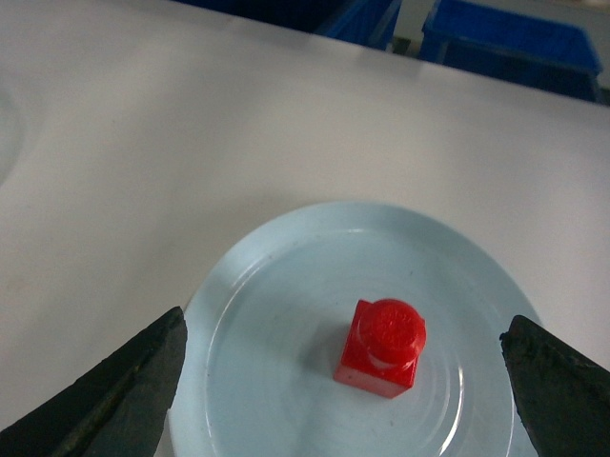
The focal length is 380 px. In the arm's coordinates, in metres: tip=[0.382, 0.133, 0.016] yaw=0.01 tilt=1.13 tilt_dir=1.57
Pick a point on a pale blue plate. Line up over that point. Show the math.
Pale blue plate: pixel (276, 314)
Where the gripper would land: (325, 402)
Gap right in the image ~ -0.027 m
Gap up in the image ~ 0.044 m
Image right, in the arm's axes = (cos(yaw), sin(yaw)) = (cos(0.01), sin(0.01)) = (1.000, 0.010)
Image up, in the arm's axes = (-sin(yaw), cos(yaw)) = (-0.010, 1.000)
Move = gap right * image right + gap up * image up = -0.027 * (1.000, 0.010) + 0.044 * (-0.010, 1.000) = (-0.027, 0.044) m
Target = tip + move = (0.382, 0.133) + (-0.027, 0.044) = (0.355, 0.177) m
Length of the move = sqrt((-0.027)**2 + 0.044**2) = 0.052 m
Lined up before the move (within 0.02 m)? 0.052 >= 0.02, so no
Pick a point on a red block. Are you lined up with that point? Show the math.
Red block: pixel (383, 345)
Where the gripper would land: (325, 402)
Gap right in the image ~ 0.020 m
Gap up in the image ~ 0.012 m
Image right, in the arm's axes = (cos(yaw), sin(yaw)) = (cos(0.01), sin(0.01)) = (1.000, 0.010)
Image up, in the arm's axes = (-sin(yaw), cos(yaw)) = (-0.010, 1.000)
Move = gap right * image right + gap up * image up = 0.020 * (1.000, 0.010) + 0.012 * (-0.010, 1.000) = (0.020, 0.012) m
Target = tip + move = (0.382, 0.133) + (0.020, 0.012) = (0.402, 0.145) m
Length of the move = sqrt(0.020**2 + 0.012**2) = 0.023 m
Lined up (within 0.02 m)? 0.023 >= 0.02, so no
